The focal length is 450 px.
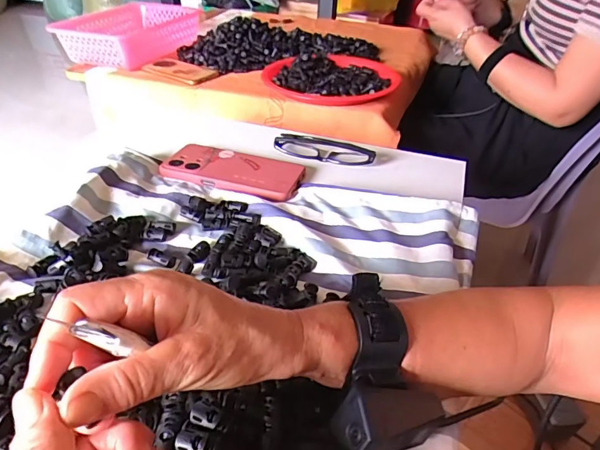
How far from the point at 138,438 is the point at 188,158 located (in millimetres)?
404

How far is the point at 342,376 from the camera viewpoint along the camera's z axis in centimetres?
27.3

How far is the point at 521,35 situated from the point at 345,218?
69.1 centimetres

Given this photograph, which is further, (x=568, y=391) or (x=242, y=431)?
(x=568, y=391)

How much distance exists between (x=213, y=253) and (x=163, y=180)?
17.6cm

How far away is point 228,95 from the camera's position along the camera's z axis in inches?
33.57

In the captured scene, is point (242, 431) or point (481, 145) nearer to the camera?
point (242, 431)

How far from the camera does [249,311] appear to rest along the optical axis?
23.8 cm

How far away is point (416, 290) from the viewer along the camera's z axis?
0.396 metres

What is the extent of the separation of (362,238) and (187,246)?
0.582 ft

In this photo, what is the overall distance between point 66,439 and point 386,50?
1.102 meters

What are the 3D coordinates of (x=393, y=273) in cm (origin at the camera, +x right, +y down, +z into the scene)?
(8.7, 4.5, 41.4)

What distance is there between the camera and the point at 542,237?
3.366 ft

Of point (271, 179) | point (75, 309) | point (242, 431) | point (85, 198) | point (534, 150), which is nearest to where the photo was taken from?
point (75, 309)

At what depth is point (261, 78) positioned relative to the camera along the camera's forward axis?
2.896ft

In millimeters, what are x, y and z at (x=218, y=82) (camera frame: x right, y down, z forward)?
(-162, -282, 881)

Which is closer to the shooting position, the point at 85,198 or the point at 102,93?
the point at 85,198

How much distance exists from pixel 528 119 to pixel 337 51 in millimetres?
429

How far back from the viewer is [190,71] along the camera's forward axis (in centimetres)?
92.3

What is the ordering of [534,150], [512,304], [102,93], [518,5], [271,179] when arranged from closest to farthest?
1. [512,304]
2. [271,179]
3. [534,150]
4. [102,93]
5. [518,5]

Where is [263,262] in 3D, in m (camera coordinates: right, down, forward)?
(-0.033, 0.034, 0.402)

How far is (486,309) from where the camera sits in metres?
0.312

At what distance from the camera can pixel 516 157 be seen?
0.845 meters
